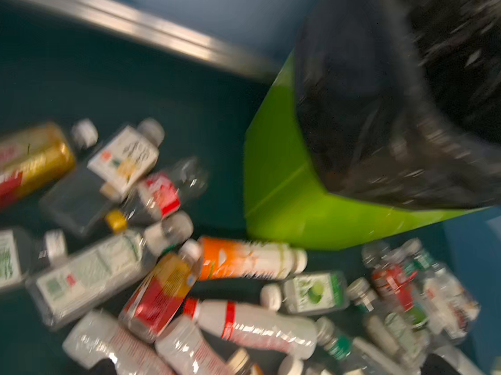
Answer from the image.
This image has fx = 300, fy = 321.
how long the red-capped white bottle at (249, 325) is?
20.8 cm.

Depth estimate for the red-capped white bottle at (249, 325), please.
44.0 cm.

